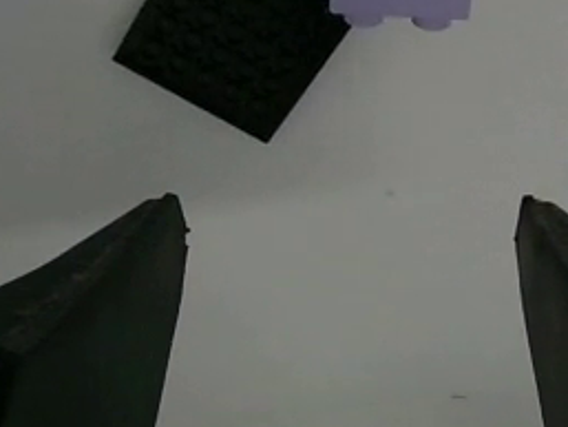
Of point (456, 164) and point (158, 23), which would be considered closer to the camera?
point (158, 23)

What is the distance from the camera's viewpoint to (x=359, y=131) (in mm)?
243

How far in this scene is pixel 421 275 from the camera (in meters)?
0.273

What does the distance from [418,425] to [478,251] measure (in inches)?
3.20

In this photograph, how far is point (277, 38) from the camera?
224 millimetres

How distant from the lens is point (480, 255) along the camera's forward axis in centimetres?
26.6

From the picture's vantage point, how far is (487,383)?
29.9 centimetres

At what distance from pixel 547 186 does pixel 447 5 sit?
84 mm

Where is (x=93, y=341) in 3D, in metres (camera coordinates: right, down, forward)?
(-0.023, 0.015, 0.112)

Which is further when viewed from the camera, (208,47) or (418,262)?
(418,262)

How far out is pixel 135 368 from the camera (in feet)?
0.424

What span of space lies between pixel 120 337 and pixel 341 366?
0.186 metres

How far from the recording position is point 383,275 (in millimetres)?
274

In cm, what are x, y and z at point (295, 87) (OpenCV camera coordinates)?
(0.3, -3.4, 23.2)

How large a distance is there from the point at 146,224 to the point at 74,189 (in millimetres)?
135

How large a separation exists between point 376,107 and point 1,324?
0.157 meters

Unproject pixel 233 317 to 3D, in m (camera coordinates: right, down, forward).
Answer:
(-0.016, 0.033, 0.289)

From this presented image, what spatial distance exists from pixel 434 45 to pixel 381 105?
23 millimetres

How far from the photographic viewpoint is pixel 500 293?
275mm

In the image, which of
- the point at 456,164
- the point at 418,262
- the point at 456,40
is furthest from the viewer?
the point at 418,262

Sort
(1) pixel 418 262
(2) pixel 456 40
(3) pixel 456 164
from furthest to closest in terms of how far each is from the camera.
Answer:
(1) pixel 418 262
(3) pixel 456 164
(2) pixel 456 40

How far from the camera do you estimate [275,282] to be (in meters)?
0.279

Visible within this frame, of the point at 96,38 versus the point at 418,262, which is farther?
the point at 418,262
